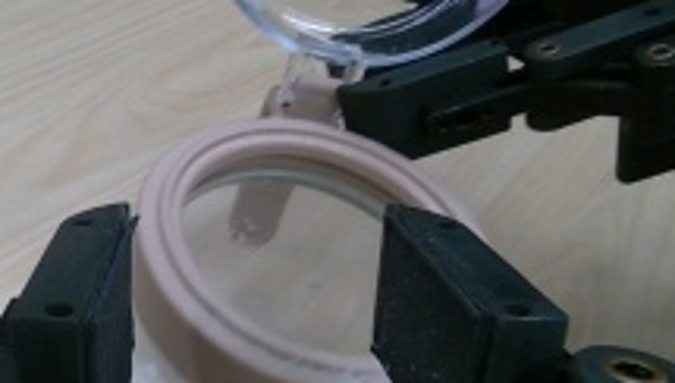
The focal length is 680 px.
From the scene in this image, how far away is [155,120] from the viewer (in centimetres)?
30.7

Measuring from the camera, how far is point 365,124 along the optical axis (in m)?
0.173

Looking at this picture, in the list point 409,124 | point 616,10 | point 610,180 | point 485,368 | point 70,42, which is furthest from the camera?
point 610,180

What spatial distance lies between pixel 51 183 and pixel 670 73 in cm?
20.6

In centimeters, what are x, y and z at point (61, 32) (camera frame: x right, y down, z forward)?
(-14.0, -8.1, 33.5)

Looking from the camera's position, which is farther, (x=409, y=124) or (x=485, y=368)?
(x=409, y=124)

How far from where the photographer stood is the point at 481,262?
0.094m

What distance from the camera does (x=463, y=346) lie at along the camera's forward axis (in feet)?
0.272

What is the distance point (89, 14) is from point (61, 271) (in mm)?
310

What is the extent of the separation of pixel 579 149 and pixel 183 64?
22.0cm

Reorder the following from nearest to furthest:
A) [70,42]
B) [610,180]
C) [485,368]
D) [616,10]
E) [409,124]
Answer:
[485,368]
[409,124]
[616,10]
[70,42]
[610,180]

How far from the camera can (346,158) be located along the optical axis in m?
0.169

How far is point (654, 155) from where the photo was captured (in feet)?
0.644

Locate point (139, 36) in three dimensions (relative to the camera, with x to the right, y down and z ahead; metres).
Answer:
(-0.105, -0.082, 0.355)

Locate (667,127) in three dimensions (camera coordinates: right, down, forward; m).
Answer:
(0.075, -0.014, 0.177)

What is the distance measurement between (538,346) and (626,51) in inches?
4.52

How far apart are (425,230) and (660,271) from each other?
277 millimetres

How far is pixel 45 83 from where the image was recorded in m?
0.302

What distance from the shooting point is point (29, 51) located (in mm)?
315

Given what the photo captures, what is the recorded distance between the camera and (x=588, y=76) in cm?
17.5

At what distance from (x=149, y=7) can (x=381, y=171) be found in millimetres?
258

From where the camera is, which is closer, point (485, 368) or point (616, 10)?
point (485, 368)
